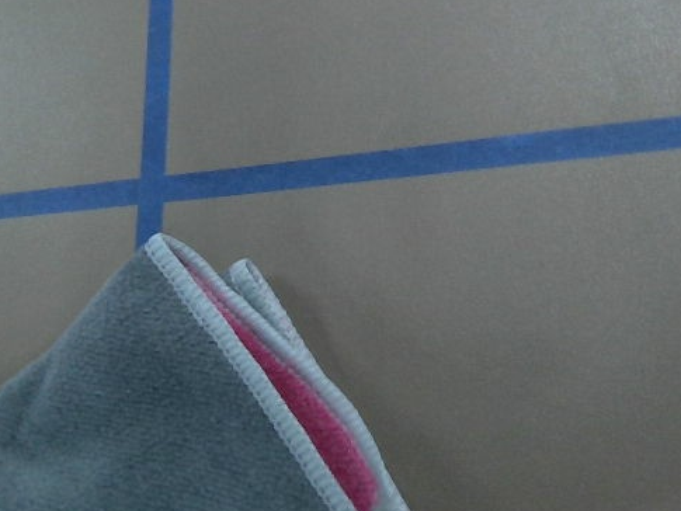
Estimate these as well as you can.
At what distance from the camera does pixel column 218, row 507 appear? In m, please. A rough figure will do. 0.19
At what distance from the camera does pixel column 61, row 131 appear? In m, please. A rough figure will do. 0.25
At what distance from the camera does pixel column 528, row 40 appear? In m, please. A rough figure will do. 0.21
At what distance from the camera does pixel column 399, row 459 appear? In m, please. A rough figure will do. 0.19
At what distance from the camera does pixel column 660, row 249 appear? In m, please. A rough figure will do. 0.19
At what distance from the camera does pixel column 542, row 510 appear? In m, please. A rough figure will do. 0.18
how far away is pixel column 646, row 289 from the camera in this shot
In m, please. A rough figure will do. 0.19
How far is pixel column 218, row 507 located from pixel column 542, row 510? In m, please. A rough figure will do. 0.09
